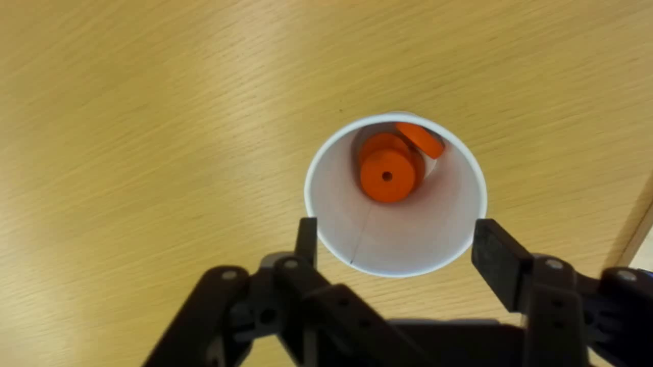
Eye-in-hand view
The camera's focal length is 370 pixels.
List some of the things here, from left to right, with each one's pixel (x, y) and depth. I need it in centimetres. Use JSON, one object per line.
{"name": "orange cylindrical object", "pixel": [387, 175], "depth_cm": 26.6}
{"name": "white paper cup", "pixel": [422, 233], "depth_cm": 23.0}

